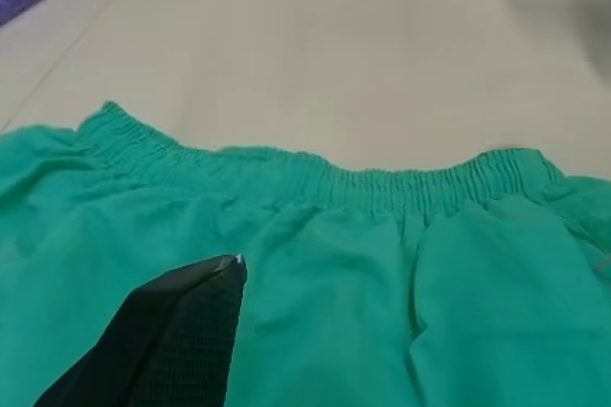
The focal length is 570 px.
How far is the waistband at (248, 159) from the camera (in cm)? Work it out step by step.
Physical size ~ 21.2 cm
Opposite edges: (78, 140), (543, 192)
Size in pixels = sqrt((543 - 78)**2 + (192 - 140)**2) = 468 px
Distance from the camera = focal length * physical size / size in pixels = 570 * 21.2 / 468 = 25.8 cm
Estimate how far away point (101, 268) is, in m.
0.211
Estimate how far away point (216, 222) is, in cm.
23.0
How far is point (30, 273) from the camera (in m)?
0.209
